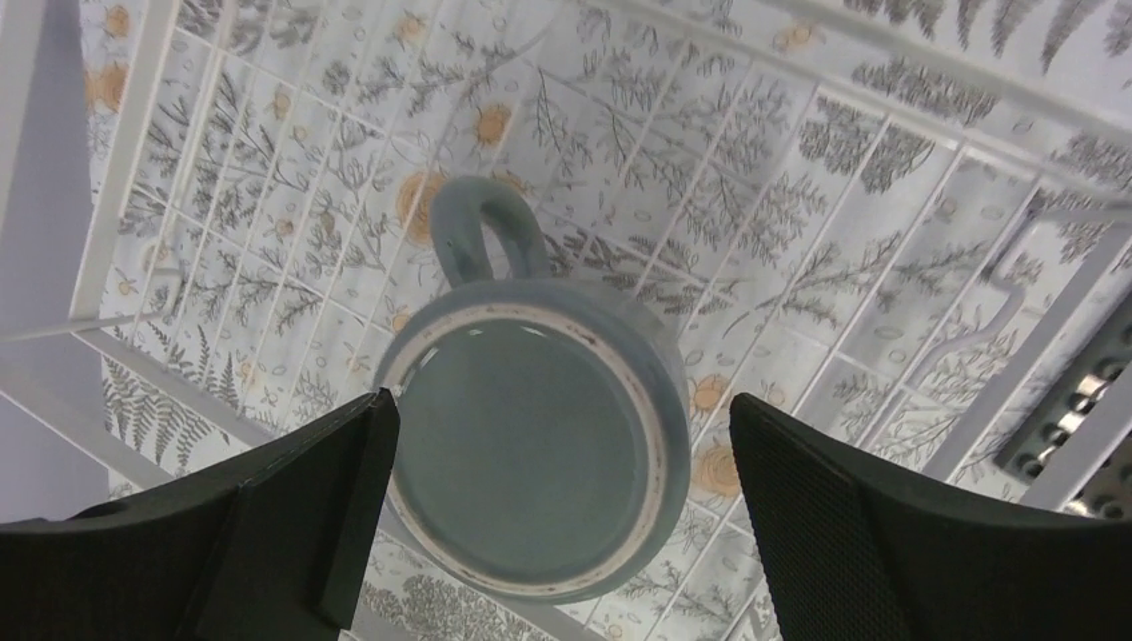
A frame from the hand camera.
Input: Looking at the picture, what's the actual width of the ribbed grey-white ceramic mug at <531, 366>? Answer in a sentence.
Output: The estimated width of the ribbed grey-white ceramic mug at <531, 366> is 3.6 in.
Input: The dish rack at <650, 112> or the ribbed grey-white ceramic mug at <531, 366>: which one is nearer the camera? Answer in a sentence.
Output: In the comparison between the dish rack at <650, 112> and the ribbed grey-white ceramic mug at <531, 366>, the closer to the camera is the ribbed grey-white ceramic mug.
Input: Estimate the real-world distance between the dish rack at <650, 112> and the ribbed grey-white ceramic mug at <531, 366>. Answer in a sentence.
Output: Going straight from the dish rack at <650, 112> to the ribbed grey-white ceramic mug at <531, 366> covers 6.4 in.
